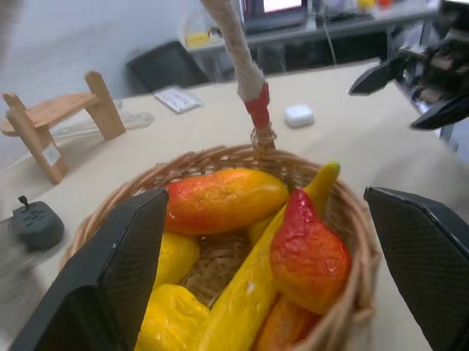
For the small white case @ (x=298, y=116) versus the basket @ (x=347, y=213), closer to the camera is the basket.
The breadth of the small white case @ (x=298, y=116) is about 5.0 cm.
